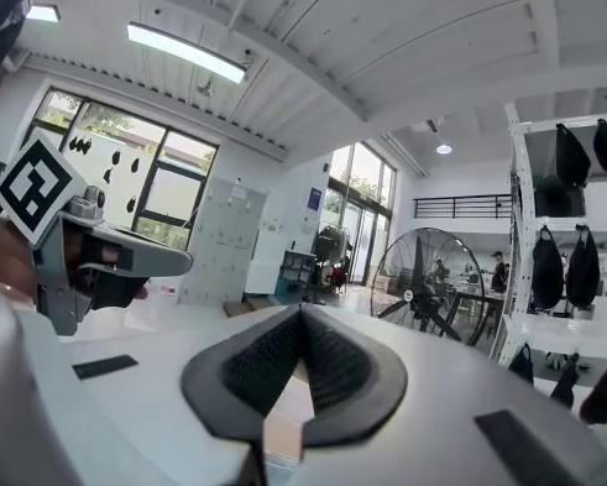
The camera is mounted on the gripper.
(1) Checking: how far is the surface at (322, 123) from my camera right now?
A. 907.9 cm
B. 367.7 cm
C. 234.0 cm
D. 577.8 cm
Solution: C
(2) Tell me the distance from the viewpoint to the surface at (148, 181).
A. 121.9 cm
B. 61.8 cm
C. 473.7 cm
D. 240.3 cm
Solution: D
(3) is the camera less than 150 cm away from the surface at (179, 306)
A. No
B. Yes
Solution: A
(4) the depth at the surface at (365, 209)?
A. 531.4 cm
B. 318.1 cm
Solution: A
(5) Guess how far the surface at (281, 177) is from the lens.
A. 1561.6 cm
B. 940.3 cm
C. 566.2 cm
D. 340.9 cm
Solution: D
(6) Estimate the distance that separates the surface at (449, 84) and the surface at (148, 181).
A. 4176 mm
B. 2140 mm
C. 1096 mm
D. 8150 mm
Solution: A
